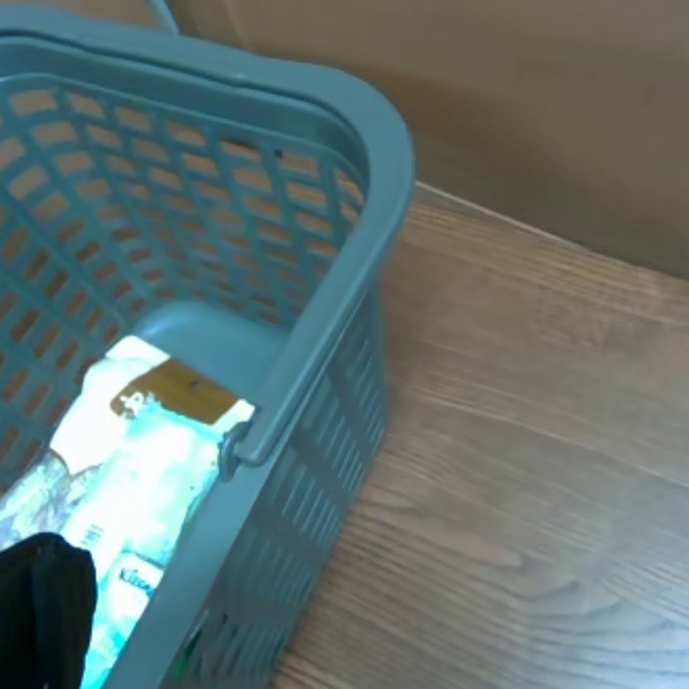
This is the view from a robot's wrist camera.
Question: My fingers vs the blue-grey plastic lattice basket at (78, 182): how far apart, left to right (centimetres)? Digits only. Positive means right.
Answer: -21.2

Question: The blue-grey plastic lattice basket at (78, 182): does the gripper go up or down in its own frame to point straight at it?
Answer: down

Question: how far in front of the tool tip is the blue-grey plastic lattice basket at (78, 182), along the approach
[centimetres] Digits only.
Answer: 36.1

